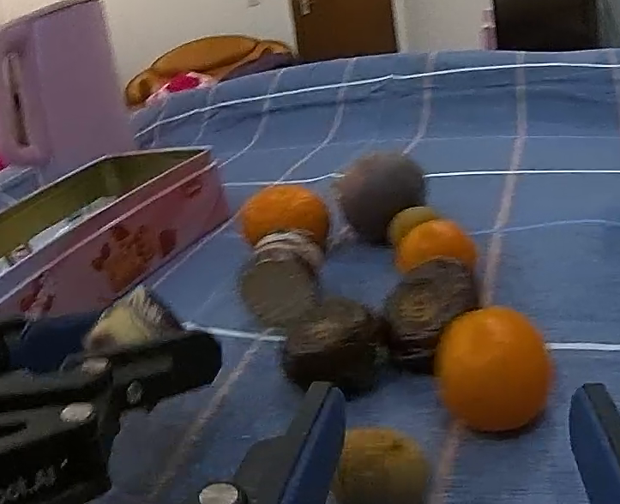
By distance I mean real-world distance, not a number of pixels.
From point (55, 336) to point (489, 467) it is 0.14 meters.
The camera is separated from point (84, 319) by 0.17 meters.
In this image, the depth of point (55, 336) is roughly 0.16 meters.
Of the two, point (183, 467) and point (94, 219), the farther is point (94, 219).
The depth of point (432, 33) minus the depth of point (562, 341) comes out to 3.32 meters.
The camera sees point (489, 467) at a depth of 0.13 meters.
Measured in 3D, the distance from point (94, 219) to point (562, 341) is 0.24 meters.
